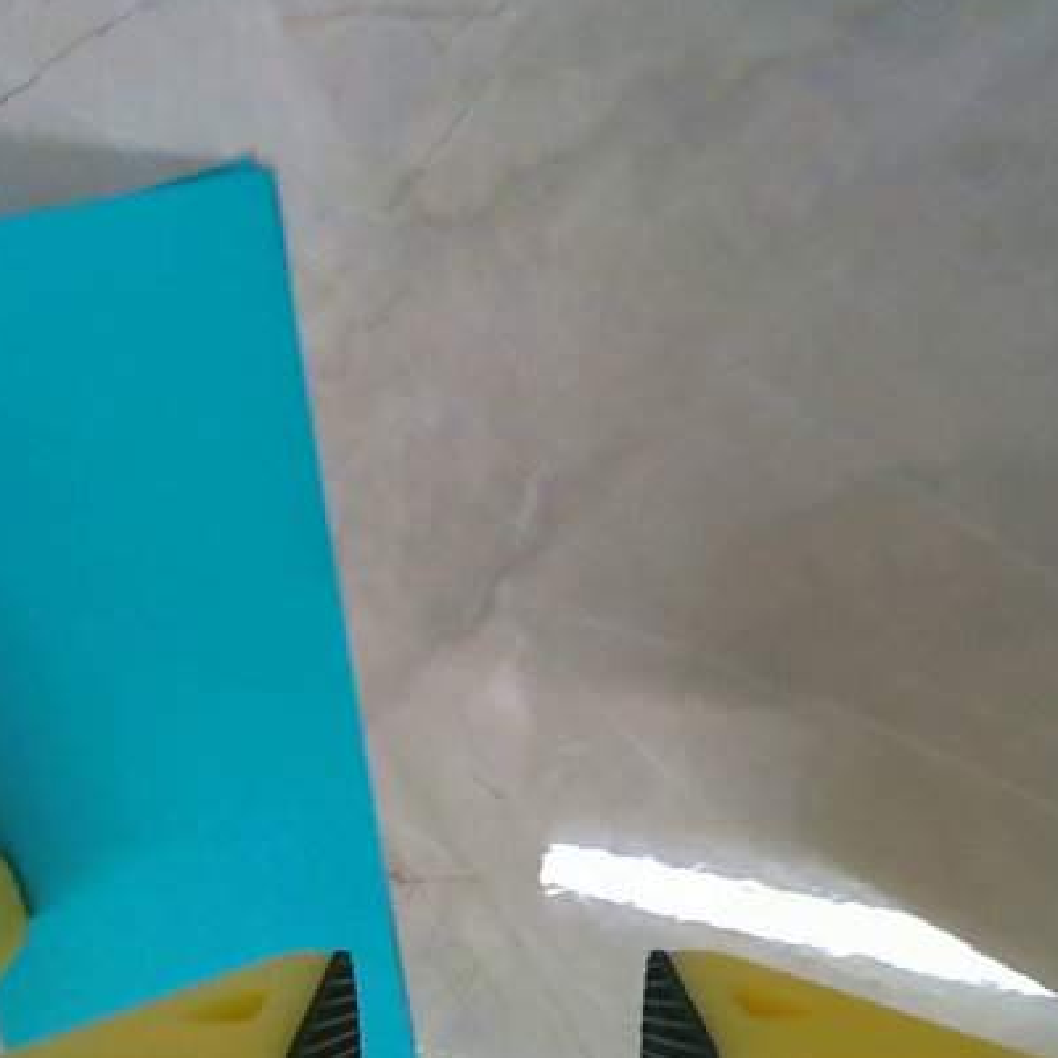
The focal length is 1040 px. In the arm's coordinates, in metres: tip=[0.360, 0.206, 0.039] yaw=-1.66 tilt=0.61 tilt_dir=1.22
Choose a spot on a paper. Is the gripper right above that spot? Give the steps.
Paper: at (101, 583)
Spot straight below the gripper: (637, 863)
Error right in the picture ≈ -0.084 m
Error up in the picture ≈ 0.021 m
Picture right, in the arm's axes = (cos(yaw), sin(yaw)) = (cos(-1.66), sin(-1.66)) = (-0.089, -0.996)
Picture up, in the arm's axes = (-sin(yaw), cos(yaw)) = (0.996, -0.089)
Move = error right × picture right + error up × picture up = -0.084 × (-0.089, -0.996) + 0.021 × (0.996, -0.089) = (0.028, 0.082) m
New position = tip + move = (0.360, 0.206) + (0.028, 0.082) = (0.388, 0.288) m
Distance to move = √(0.028² + 0.082²) = 0.087 m
Lined up (within 0.02 m)? 0.087 ≥ 0.02, so no
